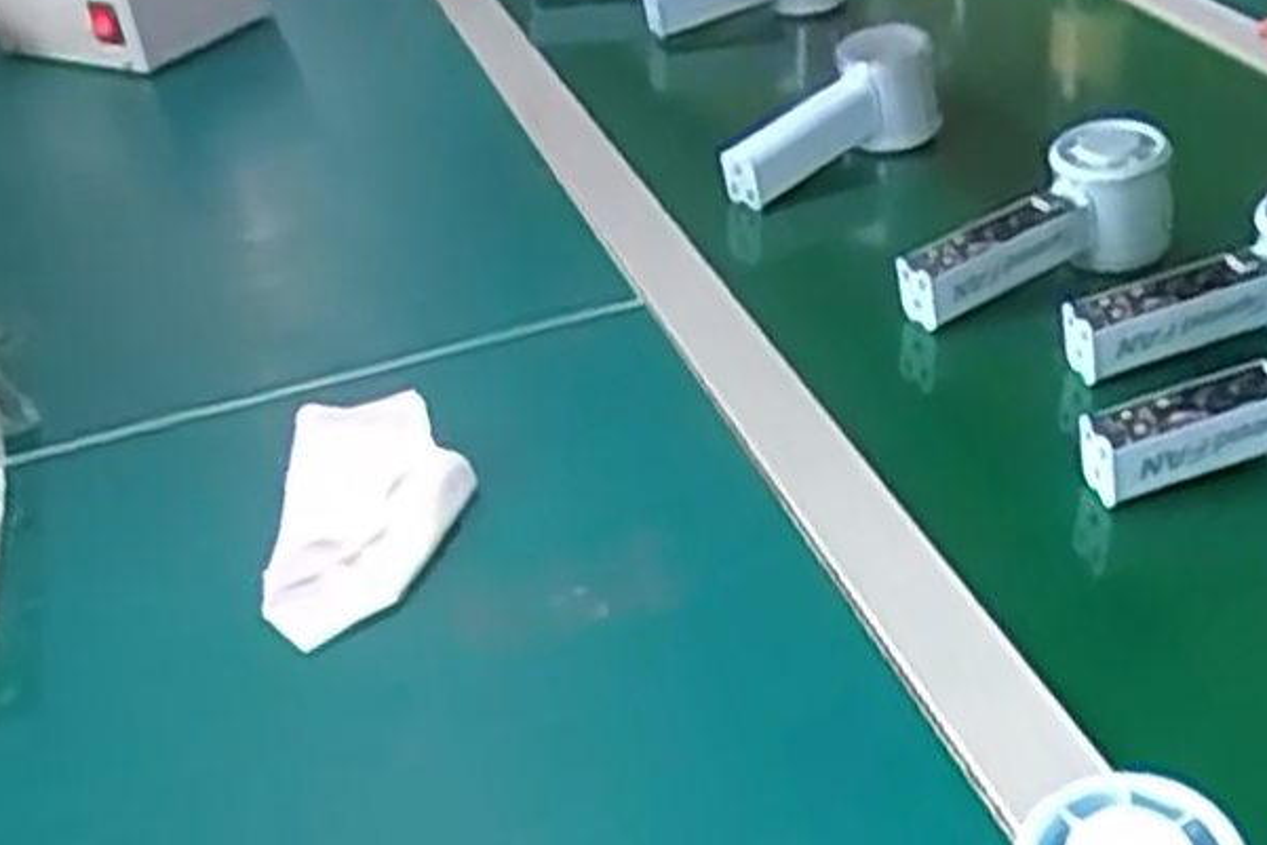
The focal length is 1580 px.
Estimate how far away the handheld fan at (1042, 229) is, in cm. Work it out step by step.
Edges: (895, 261), (1172, 179)
Physical size ≈ 14.1 cm
Size in the image = √((1172 − 895)² + (261 − 179)²) = 289 px
Distance = focal length × physical size / size in the image = 1580 × 14.1 / 289 = 77.1 cm
